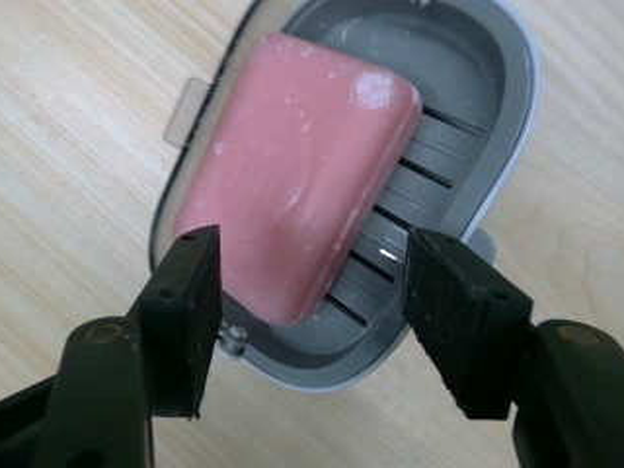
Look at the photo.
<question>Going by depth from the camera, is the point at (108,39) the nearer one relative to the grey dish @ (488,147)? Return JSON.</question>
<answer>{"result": false}</answer>
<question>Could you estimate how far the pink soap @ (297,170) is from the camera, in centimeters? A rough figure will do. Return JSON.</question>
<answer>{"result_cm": 14}</answer>
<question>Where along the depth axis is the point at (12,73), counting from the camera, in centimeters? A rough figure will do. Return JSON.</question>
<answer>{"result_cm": 17}</answer>
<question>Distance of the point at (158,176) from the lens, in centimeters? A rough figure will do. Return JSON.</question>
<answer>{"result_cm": 18}</answer>
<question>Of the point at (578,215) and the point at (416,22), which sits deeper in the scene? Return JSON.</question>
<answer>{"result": "point at (578,215)"}</answer>
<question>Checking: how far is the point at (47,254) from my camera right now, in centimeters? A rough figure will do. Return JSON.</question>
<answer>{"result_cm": 19}</answer>
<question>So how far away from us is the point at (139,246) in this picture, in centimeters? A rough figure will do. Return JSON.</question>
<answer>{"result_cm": 18}</answer>
